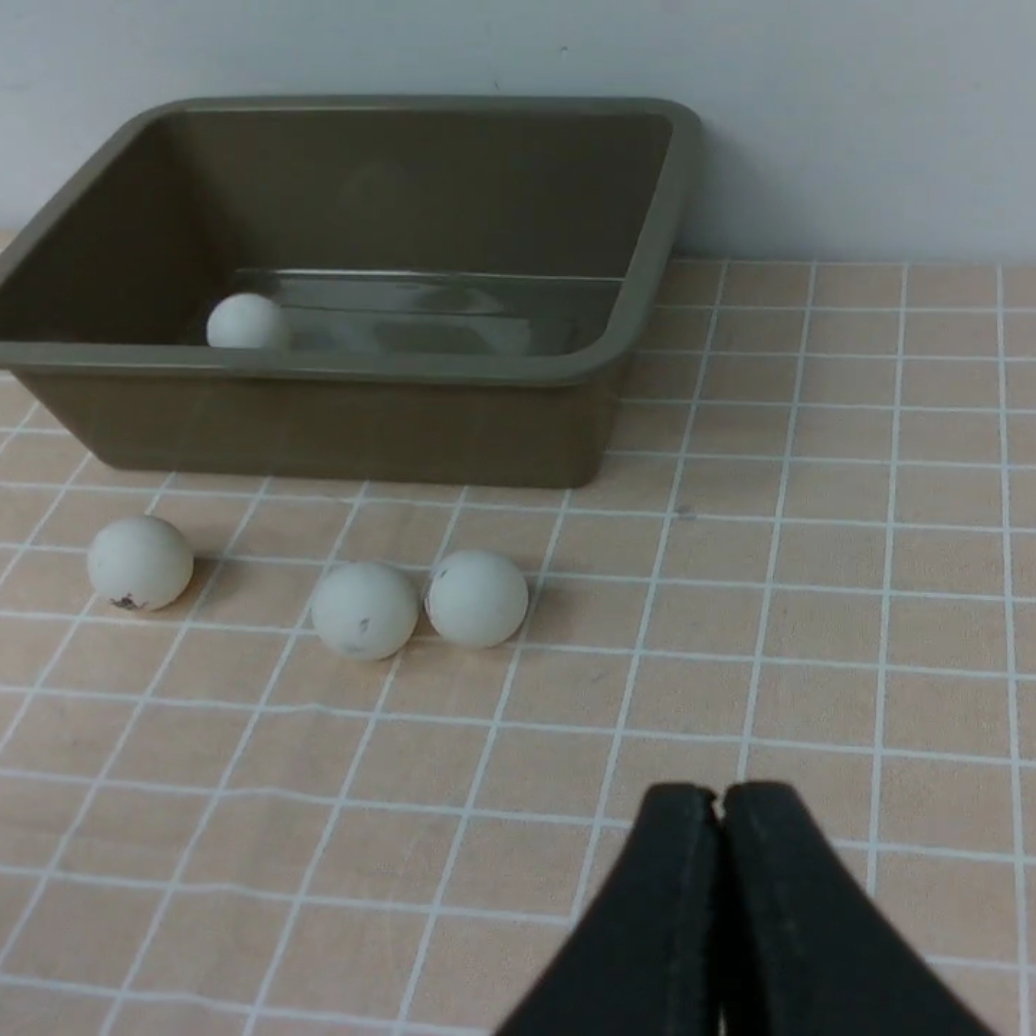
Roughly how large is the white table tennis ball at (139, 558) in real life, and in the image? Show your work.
Actual size ≈ 3.9 cm
Endpoints: (132, 517), (148, 610)
Size in pixels = sqrt((148 - 132)^2 + (610 - 517)^2) = 94 px
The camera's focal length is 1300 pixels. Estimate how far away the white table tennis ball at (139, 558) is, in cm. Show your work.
Depth = focal length * actual size / size in pixels = 1300 * 3.9 / 94 = 53.9 cm
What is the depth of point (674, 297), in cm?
69.0
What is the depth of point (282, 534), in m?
0.586
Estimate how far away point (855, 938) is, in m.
0.087
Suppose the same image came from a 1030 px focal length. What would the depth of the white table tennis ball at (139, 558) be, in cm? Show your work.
Depth = focal length * actual size / size in pixels = 1030 * 3.9 / 94 = 42.7 cm
